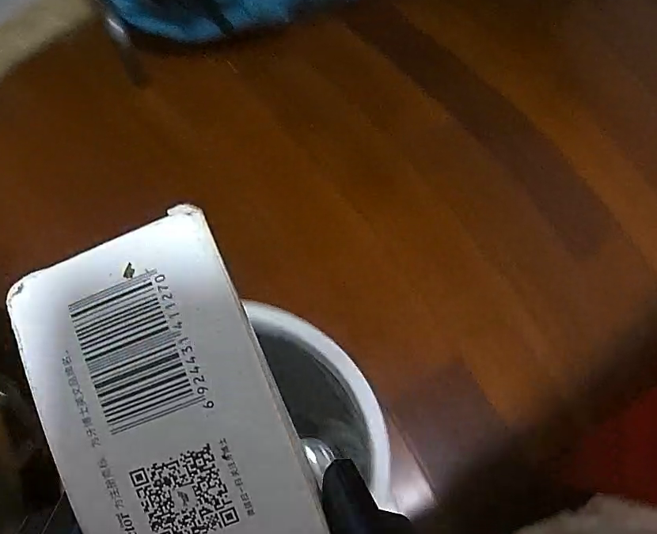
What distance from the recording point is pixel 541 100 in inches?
30.86

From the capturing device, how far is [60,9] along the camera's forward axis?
1015mm

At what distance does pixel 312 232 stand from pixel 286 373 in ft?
1.003

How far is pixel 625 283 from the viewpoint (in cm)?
64.6

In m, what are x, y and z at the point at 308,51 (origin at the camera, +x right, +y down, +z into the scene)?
(-0.019, -0.401, 0.846)

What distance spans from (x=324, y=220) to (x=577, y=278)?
0.383 meters

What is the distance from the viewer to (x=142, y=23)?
76.1 centimetres

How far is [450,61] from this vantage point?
2.699 feet

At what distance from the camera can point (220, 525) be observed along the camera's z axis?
87 millimetres

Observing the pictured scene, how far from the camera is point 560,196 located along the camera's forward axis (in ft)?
2.312

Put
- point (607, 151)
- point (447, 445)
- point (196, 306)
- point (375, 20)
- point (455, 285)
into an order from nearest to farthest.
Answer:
point (196, 306) < point (447, 445) < point (455, 285) < point (607, 151) < point (375, 20)

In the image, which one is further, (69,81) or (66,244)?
(69,81)

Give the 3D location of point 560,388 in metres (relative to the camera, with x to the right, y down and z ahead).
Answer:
(0.320, 0.146, 0.592)

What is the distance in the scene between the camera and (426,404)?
59.2 cm

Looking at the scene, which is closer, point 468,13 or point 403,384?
point 403,384

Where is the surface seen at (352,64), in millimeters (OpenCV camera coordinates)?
(58, -362, 825)

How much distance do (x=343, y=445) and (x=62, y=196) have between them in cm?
64.5

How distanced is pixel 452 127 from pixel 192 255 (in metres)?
0.733

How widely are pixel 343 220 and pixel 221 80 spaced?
0.364m

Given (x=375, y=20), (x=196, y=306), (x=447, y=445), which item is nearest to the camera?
(x=196, y=306)

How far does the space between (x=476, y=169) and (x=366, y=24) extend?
375 mm

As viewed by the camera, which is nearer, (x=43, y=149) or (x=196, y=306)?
(x=196, y=306)

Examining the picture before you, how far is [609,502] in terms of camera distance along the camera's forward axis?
0.989ft
